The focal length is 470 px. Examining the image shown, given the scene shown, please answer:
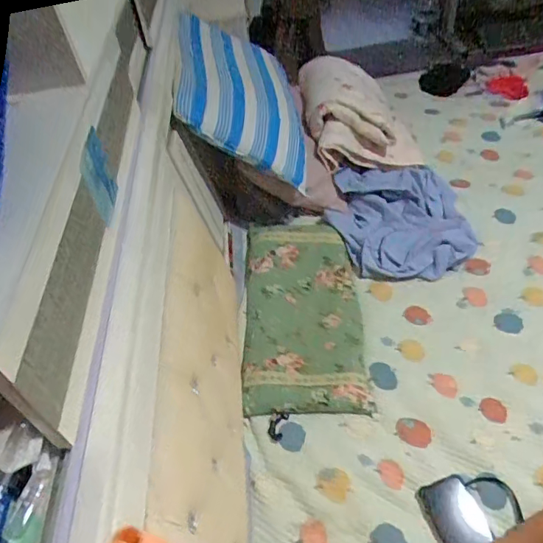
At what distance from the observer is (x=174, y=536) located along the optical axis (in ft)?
1.597

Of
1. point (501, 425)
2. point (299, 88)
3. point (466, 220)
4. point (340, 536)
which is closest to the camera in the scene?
point (340, 536)

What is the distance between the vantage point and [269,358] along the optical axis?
96.7 centimetres

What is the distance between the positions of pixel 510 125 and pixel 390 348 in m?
0.996

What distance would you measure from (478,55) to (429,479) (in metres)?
2.107

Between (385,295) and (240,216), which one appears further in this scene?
(240,216)

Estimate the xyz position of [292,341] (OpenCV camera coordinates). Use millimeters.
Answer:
(44, 148, 998)

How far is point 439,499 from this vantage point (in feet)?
2.601

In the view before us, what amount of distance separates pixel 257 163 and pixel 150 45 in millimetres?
353

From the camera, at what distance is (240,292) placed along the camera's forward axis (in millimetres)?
1109

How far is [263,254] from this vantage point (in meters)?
1.187

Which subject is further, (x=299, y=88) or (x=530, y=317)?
(x=299, y=88)

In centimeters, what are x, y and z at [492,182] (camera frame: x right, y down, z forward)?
(62.1, -25.0, 133.0)

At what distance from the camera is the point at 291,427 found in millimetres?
888

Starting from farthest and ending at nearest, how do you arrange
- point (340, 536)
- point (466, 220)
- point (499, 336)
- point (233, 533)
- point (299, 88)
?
point (299, 88) → point (466, 220) → point (499, 336) → point (340, 536) → point (233, 533)

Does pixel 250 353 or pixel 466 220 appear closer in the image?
pixel 250 353

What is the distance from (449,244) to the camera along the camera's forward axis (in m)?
1.152

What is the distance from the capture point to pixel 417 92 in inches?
72.31

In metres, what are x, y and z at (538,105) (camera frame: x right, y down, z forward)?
(0.952, -0.591, 1.692)

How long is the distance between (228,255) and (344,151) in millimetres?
441

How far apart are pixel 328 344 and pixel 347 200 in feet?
1.450

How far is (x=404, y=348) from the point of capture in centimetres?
101.7

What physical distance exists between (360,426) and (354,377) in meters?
0.099
